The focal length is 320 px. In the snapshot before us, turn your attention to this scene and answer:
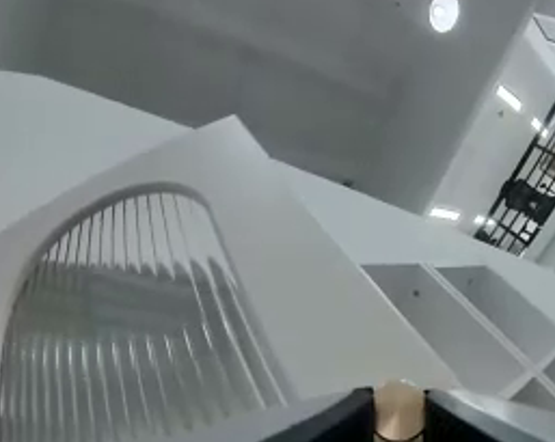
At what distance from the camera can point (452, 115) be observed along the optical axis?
533.3 cm

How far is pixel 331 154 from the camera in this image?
577.2 centimetres

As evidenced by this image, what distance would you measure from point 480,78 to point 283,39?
359.3 cm

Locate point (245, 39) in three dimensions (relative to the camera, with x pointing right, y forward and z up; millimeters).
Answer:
(-557, 4370, 2466)

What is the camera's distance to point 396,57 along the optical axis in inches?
194.27

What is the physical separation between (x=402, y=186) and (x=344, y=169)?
3.993 ft

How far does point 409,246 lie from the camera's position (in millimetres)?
1407

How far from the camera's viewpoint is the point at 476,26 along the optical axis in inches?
180.11

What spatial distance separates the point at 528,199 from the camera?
3.950 m

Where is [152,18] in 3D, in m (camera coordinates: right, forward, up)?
(-1.677, 3.856, 2.445)

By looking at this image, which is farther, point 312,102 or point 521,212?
point 312,102

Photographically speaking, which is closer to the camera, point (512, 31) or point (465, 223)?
point (512, 31)

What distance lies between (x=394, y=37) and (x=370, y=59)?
0.546 metres

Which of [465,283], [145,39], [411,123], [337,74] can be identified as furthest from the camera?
[411,123]

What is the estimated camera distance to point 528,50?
179.45 inches

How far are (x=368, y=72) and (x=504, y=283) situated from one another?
5138 mm

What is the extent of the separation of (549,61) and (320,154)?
5.180 meters

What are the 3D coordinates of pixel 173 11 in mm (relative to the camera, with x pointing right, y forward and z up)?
(-1430, 3888, 2556)

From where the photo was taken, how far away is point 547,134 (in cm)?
379.5

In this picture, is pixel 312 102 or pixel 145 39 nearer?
pixel 145 39

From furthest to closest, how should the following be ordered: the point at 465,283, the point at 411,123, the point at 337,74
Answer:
the point at 411,123 > the point at 337,74 > the point at 465,283

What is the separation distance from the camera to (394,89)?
5.319 meters

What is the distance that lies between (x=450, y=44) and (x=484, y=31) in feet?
2.391
